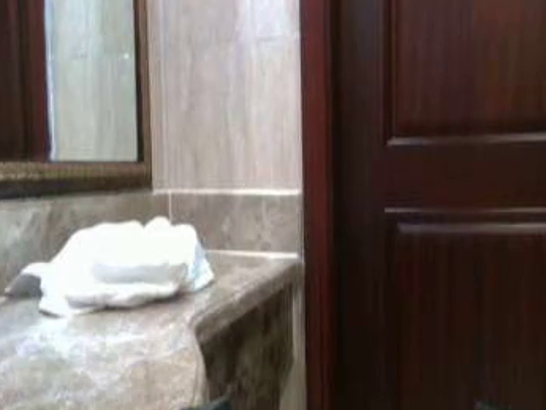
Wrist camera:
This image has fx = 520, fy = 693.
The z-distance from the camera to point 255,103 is 52 in.
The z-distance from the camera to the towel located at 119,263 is 33 in.
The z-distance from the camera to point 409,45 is 50 in.
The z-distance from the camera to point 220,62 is 53 in.
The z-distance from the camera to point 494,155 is 48 in.
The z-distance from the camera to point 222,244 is 53 in.
